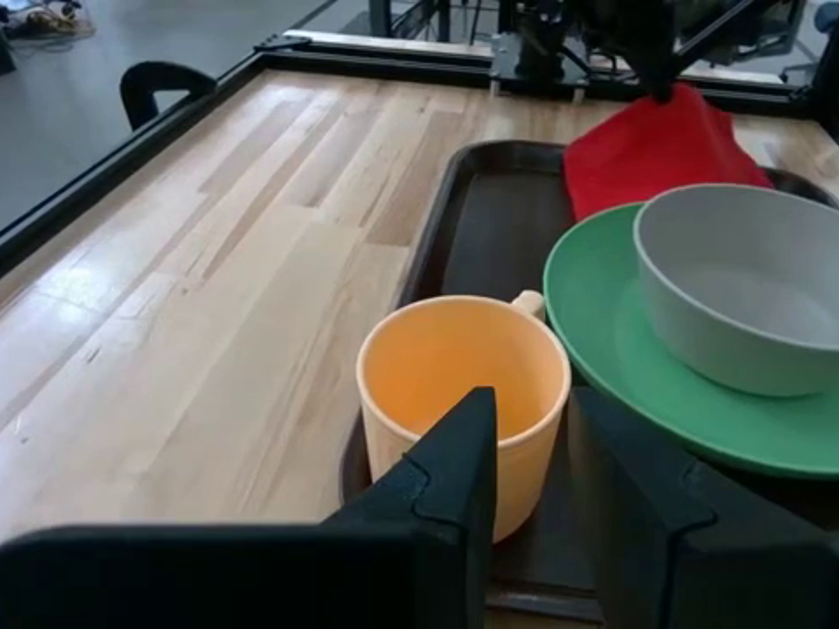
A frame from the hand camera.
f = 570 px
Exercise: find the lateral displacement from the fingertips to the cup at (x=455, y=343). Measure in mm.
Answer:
To line the gripper up with the cup at (x=455, y=343), it needs to move 26 mm to the left.
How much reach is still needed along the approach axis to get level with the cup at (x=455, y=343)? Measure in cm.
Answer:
Along where the gripper points, the separation between its tips and the cup at (x=455, y=343) is 15.2 cm.
